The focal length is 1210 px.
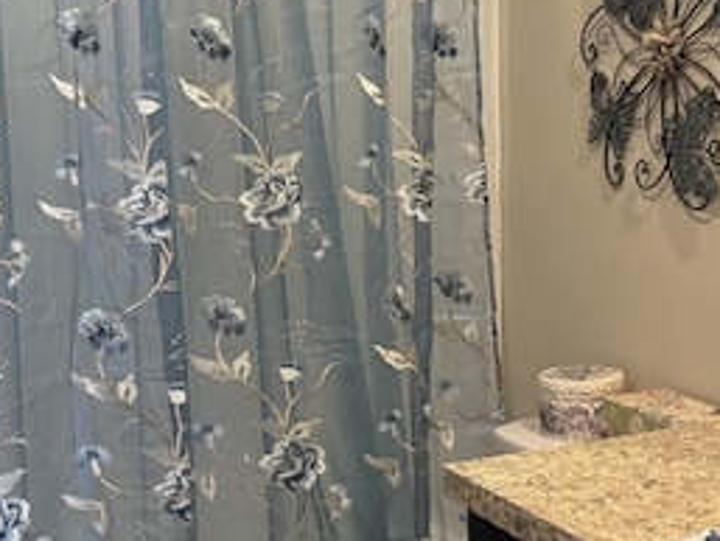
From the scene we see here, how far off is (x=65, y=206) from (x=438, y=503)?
2.81ft

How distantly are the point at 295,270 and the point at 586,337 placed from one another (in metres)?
0.52

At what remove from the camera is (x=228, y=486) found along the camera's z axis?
2059 mm

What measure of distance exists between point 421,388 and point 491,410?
0.58 ft

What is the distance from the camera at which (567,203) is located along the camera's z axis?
2124 mm

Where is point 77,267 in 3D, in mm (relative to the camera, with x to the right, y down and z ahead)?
(-437, -4, 1930)

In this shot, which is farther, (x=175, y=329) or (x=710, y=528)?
(x=175, y=329)

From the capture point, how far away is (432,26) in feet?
6.87

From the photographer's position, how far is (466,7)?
214 cm

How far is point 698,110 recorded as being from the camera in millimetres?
1760

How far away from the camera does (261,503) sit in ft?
6.83

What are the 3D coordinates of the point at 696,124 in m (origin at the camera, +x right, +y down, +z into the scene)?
(0.50, -0.22, 1.77)

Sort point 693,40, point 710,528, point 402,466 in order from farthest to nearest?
point 402,466
point 693,40
point 710,528

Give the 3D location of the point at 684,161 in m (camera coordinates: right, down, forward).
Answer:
(0.49, -0.17, 1.79)

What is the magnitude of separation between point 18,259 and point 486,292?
81cm

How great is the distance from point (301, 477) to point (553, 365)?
1.66ft

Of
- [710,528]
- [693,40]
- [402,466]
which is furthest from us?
[402,466]

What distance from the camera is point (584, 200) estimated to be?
2.07 metres

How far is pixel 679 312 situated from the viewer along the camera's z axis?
185 cm

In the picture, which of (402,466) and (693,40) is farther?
(402,466)

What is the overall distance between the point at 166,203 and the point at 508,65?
721mm

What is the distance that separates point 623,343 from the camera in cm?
199
